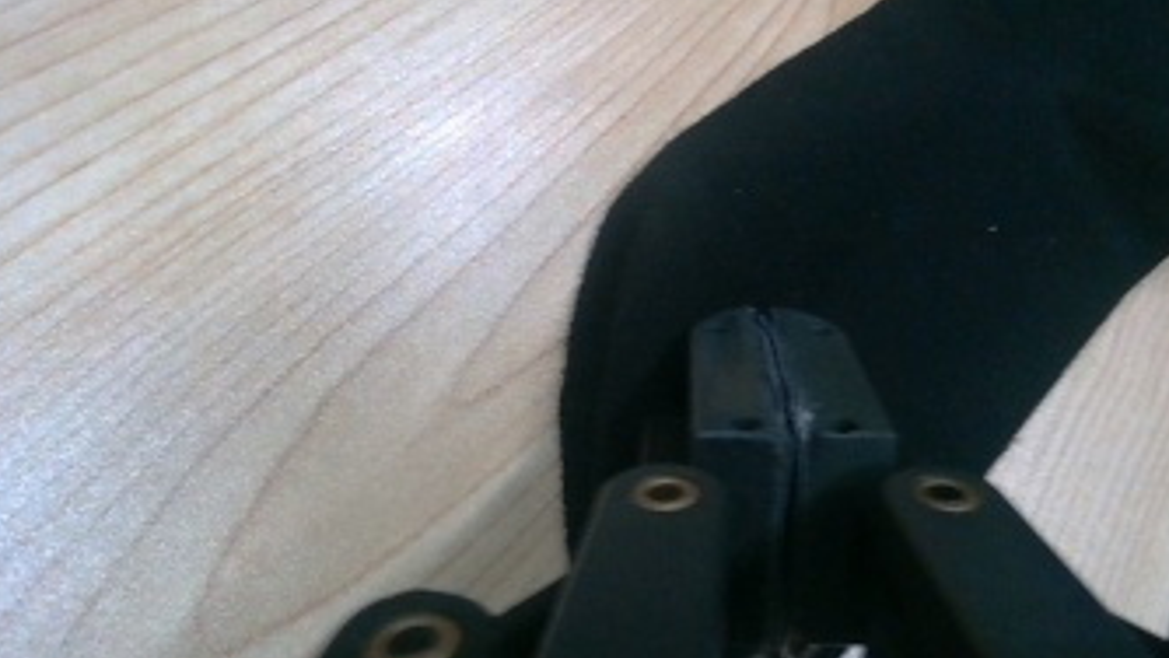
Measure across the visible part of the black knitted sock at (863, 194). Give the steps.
True span ≈ 7.8 cm
Edge pixels: (775, 72), (1025, 418)
Span in the image = √((1025 − 775)² + (418 − 72)²) = 427 px
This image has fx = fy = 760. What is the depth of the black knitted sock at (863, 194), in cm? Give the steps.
Distance = focal length × true span / span in the image = 760 × 7.8 / 427 = 13.9 cm
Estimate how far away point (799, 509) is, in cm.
7.6
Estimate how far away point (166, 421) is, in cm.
9.0
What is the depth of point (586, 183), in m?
0.123
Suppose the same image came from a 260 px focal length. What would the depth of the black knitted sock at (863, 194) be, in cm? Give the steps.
Distance = focal length × true span / span in the image = 260 × 7.8 / 427 = 4.7 cm
